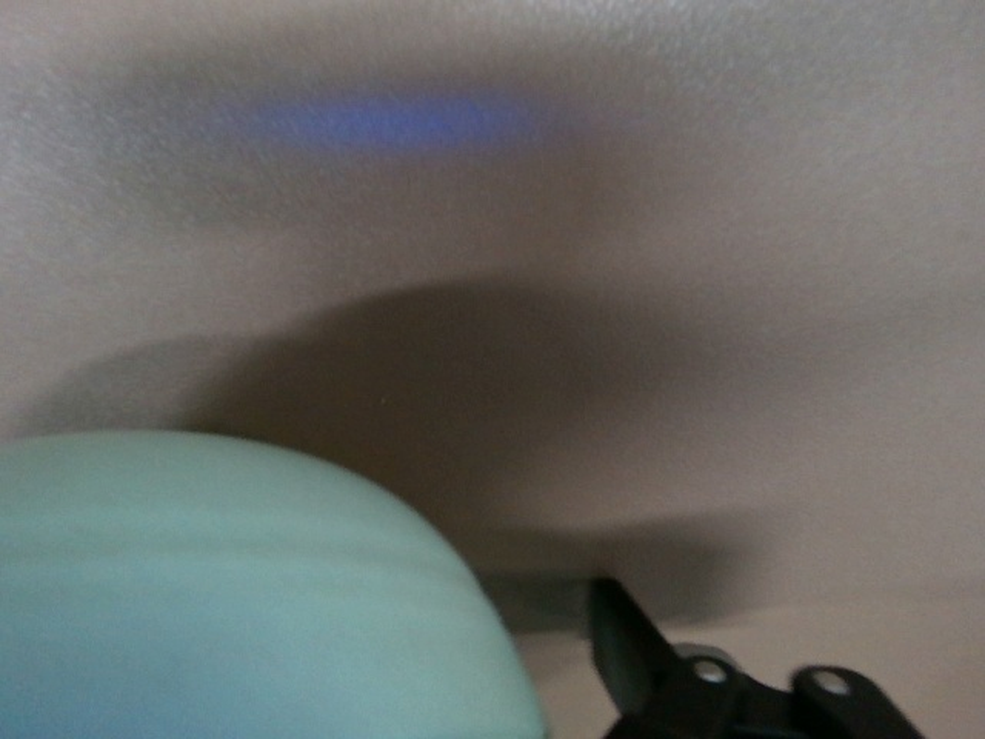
Input: How far from the tips of my gripper is the green bowl seen at (203, 585), in cm?
Output: 9.8 centimetres.
